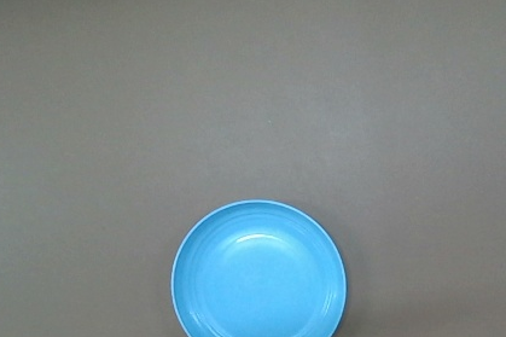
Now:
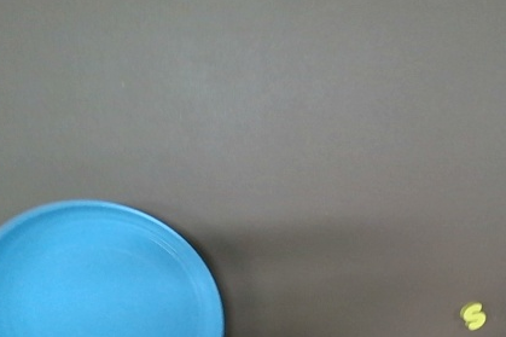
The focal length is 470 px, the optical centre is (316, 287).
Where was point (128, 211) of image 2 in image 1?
[277, 205]
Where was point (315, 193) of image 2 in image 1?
[408, 183]
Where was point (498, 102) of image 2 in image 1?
out of view
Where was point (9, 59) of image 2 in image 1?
[198, 115]
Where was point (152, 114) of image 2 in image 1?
[289, 139]
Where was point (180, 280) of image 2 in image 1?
[313, 256]
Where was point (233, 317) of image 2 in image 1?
[352, 282]
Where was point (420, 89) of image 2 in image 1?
[482, 98]
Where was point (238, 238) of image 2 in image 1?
[353, 222]
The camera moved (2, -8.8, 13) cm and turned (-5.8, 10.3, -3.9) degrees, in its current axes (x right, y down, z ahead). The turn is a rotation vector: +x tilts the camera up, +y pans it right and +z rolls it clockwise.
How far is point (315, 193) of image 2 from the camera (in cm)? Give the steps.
In image 1: (408, 183)
Lens distortion: small
Corrected for the turn = (408, 183) rotated by (5.8, -10.3, 3.9) degrees = (332, 138)
Shift in y = 138 - 193 = -55 px
Pixels from centre = 138 - 287 = -149 px
Depth = (focal length * move down - pixels from centre * move ahead) / shift = (470 * (-8.8) - (-149) * 13) / (-55) = (-4136 - (-1937)) / (-55) = -2199 / (-55) = 40.0 cm
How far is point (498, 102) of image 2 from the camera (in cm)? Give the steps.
In image 1: out of view, so can't triangulate
Depth by eye ≈ 40.3 cm
